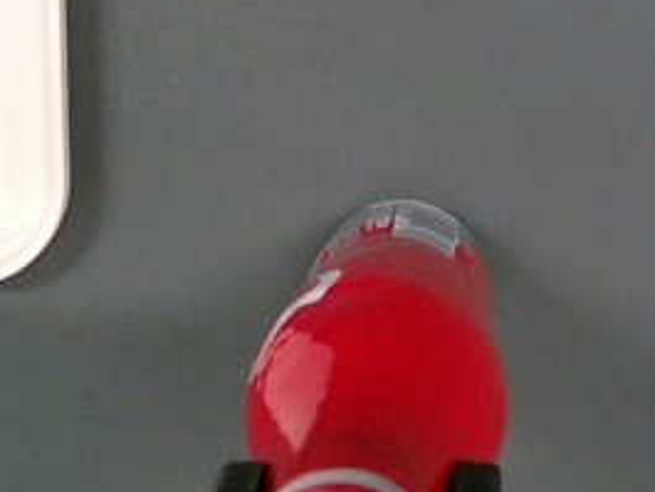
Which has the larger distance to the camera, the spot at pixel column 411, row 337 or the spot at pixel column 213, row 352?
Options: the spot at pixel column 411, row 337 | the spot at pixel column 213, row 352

the spot at pixel column 213, row 352

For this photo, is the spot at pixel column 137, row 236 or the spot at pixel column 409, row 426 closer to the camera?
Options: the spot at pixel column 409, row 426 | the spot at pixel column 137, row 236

the spot at pixel column 409, row 426

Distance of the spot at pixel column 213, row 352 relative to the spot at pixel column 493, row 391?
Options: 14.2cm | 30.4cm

14.2cm

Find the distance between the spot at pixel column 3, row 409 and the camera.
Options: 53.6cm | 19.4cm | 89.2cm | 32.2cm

32.2cm

